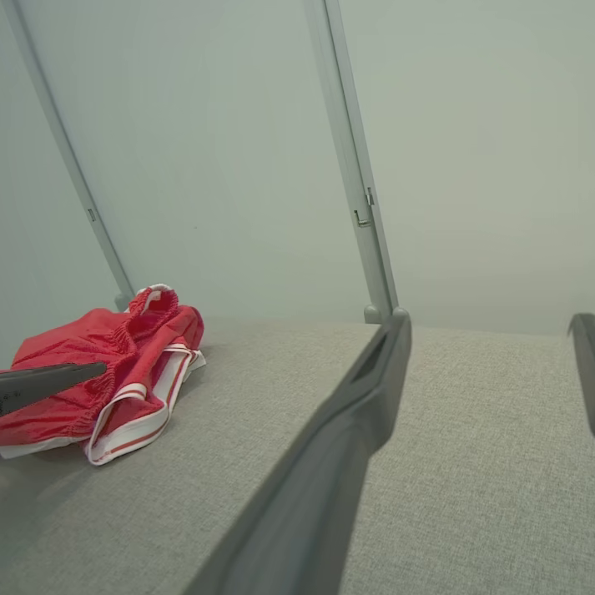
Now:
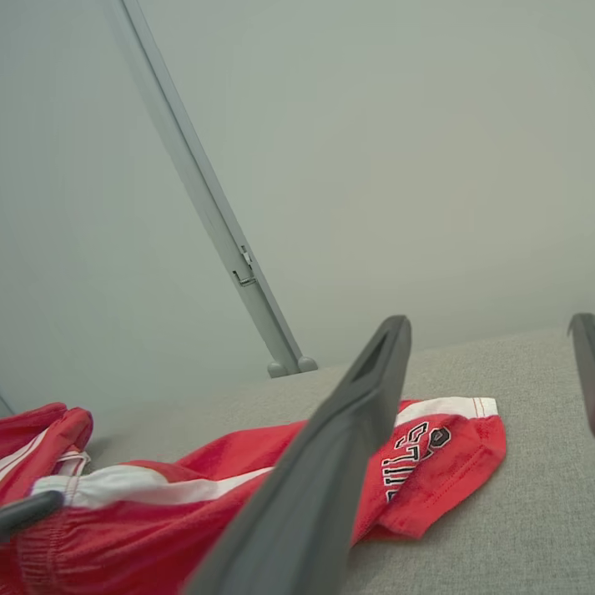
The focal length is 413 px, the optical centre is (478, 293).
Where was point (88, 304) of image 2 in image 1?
[219, 211]
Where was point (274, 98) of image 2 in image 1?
[436, 44]
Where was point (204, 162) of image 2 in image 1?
[352, 98]
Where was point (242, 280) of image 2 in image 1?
[360, 221]
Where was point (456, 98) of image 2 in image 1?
out of view
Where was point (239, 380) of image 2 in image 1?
[333, 314]
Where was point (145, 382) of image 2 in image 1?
[251, 294]
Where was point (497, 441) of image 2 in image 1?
out of view
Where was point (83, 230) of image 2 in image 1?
[228, 142]
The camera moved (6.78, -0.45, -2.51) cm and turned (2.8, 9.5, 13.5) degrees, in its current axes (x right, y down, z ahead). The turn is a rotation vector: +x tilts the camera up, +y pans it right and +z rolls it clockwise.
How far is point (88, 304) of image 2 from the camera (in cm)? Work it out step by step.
In image 1: (219, 211)
Lens distortion: too large to triangulate
Depth by eye ≈ 82.5 cm
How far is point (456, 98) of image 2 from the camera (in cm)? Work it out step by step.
In image 1: out of view, so can't triangulate
Depth by eye ≈ 58.8 cm
